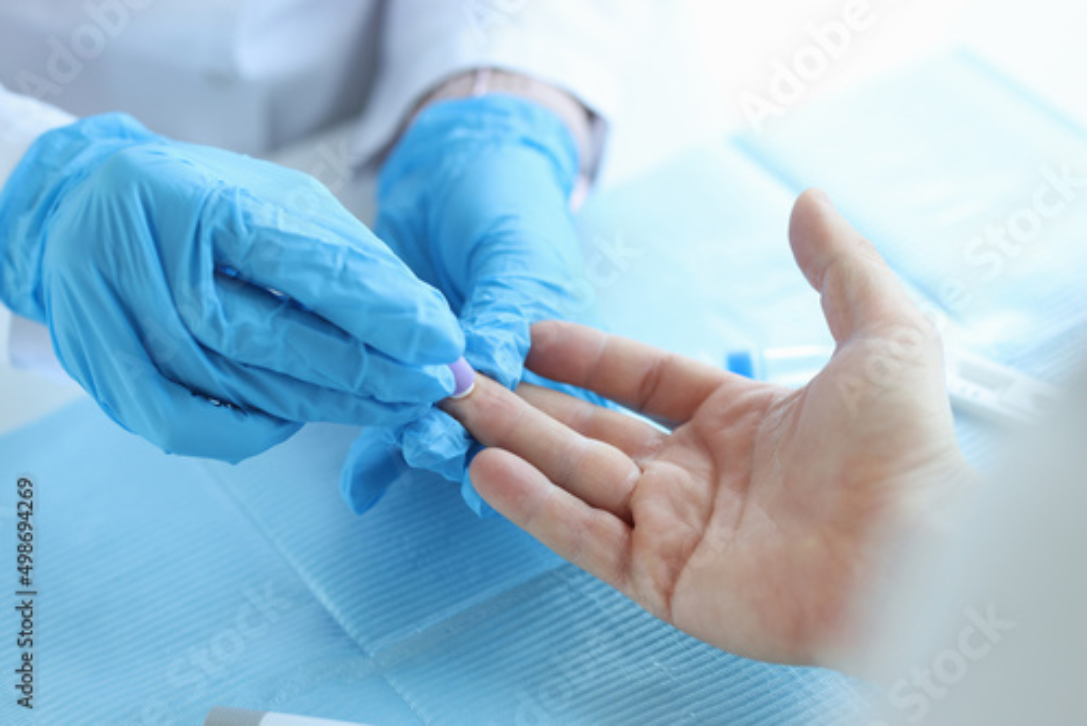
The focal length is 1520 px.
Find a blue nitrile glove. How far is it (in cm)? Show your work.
Position in the image: (477, 257)
Edge pixels: (364, 509), (511, 96)
Size in pixels = sqrt((511 - 364)^2 + (509 - 96)^2) = 438 px
Physical size ≈ 17.0 cm
Depth = focal length * physical size / size in pixels = 1520 * 17.0 / 438 = 59.0 cm
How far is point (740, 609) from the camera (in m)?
0.470
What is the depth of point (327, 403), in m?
0.492
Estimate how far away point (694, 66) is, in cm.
83.6
